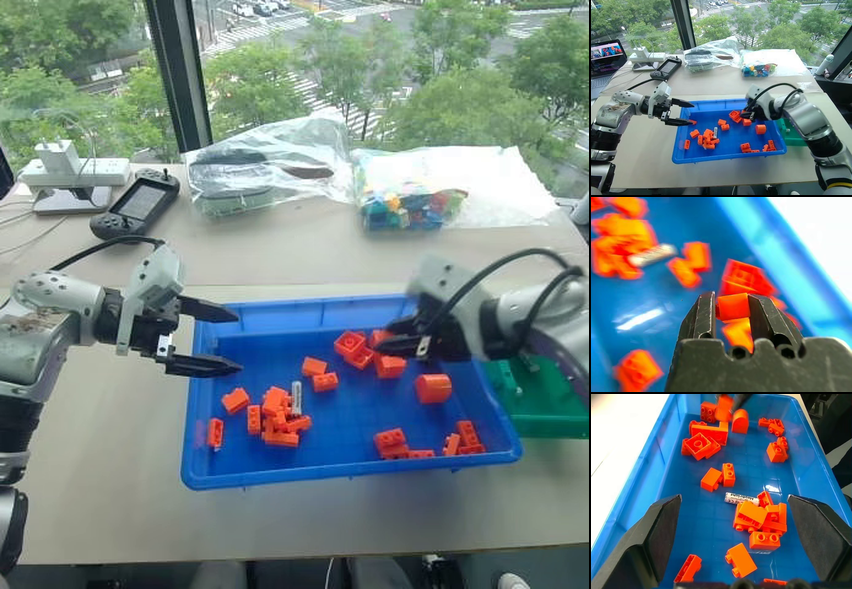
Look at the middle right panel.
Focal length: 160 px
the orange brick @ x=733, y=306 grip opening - 1.9 centimetres
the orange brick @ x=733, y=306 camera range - 10.5 centimetres
